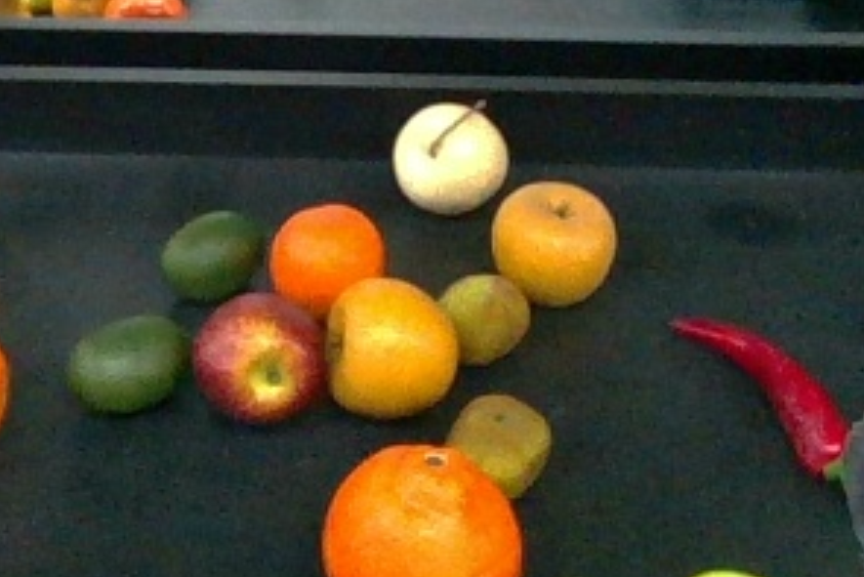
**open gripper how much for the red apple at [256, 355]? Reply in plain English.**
Side to side, the width of the red apple at [256, 355] is about 7.8 centimetres.

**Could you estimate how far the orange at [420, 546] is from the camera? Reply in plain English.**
Seen from the camera, the orange at [420, 546] lies at a depth of 54.5 centimetres.

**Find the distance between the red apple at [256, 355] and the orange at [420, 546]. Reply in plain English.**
From the red apple at [256, 355] to the orange at [420, 546] it is 17.1 centimetres.

